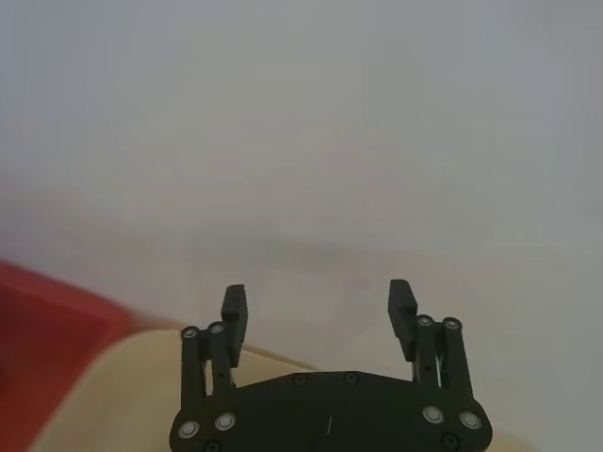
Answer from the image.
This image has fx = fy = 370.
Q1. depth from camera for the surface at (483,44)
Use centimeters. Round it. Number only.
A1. 14

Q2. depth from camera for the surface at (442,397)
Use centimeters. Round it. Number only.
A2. 11

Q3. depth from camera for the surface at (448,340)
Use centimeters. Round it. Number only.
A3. 14

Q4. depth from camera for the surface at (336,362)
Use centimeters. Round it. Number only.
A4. 27

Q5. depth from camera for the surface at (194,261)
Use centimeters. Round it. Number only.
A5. 24

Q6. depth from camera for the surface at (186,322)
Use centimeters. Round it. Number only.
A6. 30

